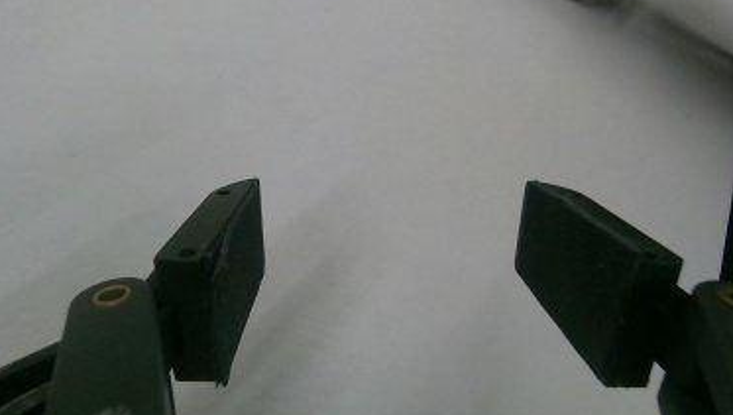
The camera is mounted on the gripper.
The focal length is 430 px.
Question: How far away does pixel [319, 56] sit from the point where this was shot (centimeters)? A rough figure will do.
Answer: 21 cm

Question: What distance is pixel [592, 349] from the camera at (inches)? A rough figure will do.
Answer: 3 in

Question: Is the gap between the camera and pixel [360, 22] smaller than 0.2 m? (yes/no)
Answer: no

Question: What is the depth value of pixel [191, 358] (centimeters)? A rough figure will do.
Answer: 7 cm

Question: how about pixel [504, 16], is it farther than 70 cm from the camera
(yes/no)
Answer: no

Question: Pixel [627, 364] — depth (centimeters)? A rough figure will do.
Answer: 8 cm

